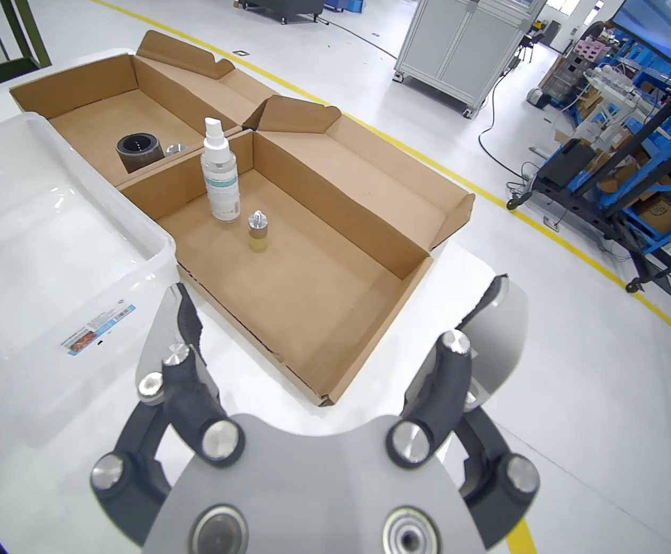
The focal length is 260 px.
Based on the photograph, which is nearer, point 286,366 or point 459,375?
point 459,375

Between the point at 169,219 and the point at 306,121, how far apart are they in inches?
11.63

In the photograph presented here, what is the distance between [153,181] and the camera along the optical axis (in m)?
0.292

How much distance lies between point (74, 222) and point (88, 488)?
309 mm

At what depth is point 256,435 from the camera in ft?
0.194

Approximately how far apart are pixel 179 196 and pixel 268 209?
0.123 metres

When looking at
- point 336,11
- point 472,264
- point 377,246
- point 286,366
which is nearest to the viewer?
point 286,366

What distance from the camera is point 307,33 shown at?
103.16 inches

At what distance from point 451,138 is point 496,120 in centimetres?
96.4

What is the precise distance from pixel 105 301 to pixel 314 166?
29.1cm

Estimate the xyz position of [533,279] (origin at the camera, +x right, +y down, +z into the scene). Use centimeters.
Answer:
(109.1, 1.4, 139.0)

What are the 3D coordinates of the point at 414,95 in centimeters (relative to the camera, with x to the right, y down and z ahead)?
(74.8, -174.8, 231.7)

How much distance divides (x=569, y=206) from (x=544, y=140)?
1348 millimetres

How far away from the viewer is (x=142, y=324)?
0.253 m

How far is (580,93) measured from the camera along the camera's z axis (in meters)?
3.187

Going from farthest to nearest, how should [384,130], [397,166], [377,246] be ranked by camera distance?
[384,130] → [397,166] → [377,246]

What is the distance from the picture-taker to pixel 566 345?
1204 mm

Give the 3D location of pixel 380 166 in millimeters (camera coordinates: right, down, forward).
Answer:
(88, -224, 502)

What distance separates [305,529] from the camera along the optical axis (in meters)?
0.046

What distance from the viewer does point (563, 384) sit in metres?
1.092

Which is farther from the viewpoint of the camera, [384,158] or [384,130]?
[384,130]

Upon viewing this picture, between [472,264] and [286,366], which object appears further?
[472,264]

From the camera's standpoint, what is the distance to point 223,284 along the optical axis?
0.307 metres
